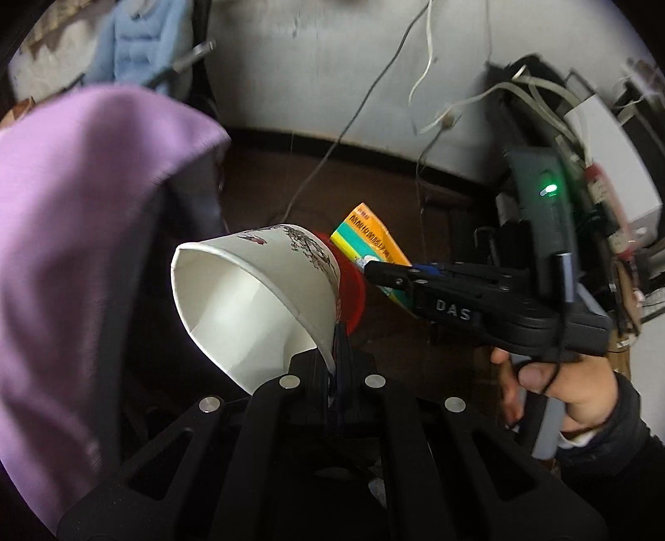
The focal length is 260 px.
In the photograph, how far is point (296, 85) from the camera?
0.707 m

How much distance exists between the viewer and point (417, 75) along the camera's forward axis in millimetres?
623

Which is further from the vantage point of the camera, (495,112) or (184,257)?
(495,112)

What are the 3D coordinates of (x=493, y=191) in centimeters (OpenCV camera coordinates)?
(63.4, -30.3, 83.6)

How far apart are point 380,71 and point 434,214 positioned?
25.62 inches

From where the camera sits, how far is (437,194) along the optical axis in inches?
43.96

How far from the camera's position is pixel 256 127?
889 mm

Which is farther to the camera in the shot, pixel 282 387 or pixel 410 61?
pixel 410 61

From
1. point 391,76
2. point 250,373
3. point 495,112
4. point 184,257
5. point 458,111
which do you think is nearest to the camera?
point 184,257

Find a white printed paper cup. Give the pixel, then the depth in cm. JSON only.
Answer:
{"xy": [249, 291], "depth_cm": 15.0}

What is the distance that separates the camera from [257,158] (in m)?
0.983

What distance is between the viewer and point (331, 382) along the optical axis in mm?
88

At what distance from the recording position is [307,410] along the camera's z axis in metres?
0.068

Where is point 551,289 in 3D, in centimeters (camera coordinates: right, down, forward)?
(10.2, 1.0, 8.7)

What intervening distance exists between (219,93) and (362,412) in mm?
1037

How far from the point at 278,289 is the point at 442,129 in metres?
1.013

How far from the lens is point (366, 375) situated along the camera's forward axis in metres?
0.084

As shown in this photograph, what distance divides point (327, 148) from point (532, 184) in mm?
1017
